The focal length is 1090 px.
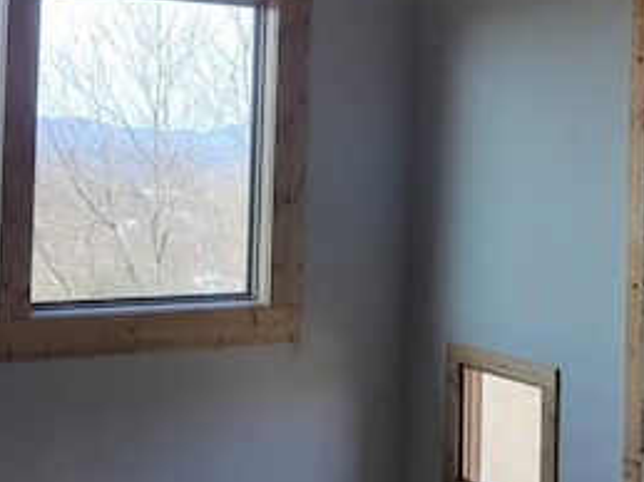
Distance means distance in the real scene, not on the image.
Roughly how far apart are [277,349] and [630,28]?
84.9 inches

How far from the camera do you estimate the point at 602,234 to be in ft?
14.6

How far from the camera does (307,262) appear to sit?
5234 millimetres

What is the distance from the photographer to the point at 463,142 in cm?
517

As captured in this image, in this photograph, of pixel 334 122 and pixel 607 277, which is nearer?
pixel 607 277

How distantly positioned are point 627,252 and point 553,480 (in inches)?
41.4

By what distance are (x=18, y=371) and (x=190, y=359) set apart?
782mm

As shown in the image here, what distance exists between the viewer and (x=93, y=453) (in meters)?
4.74

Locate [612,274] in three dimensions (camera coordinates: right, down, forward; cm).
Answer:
(115, 12, 441)

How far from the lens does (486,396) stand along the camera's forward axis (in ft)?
17.1

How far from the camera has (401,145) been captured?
18.0 ft

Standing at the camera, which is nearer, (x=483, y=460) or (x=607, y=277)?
(x=607, y=277)

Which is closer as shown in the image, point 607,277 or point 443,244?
point 607,277

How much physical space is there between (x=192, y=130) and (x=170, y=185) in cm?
27

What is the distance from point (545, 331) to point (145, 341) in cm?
173

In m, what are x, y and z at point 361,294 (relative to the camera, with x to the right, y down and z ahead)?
(0.19, 0.25, 5.42)

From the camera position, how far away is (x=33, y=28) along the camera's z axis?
4.47m

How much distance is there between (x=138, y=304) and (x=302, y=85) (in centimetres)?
127

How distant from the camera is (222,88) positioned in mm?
5061

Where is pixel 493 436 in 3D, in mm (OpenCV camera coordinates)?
(781, 883, 5158)

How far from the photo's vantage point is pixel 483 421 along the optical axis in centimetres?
523
